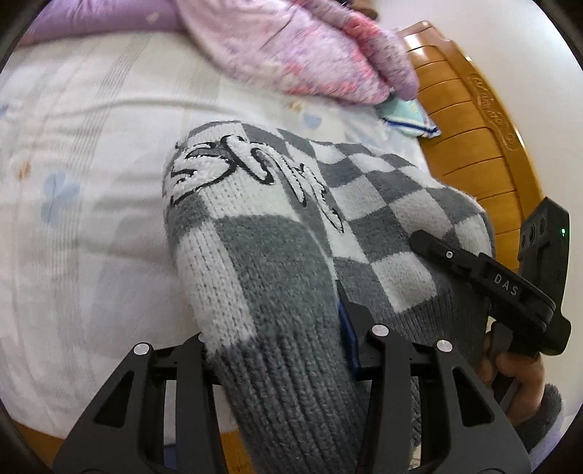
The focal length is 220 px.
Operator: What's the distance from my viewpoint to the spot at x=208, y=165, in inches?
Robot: 4 in
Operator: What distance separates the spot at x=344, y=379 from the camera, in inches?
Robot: 3 in
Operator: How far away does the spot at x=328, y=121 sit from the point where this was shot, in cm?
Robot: 57 cm
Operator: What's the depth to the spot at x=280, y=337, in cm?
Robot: 7 cm
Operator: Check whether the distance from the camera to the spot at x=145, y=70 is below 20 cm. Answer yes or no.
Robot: No
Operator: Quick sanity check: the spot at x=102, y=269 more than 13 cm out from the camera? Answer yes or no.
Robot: Yes
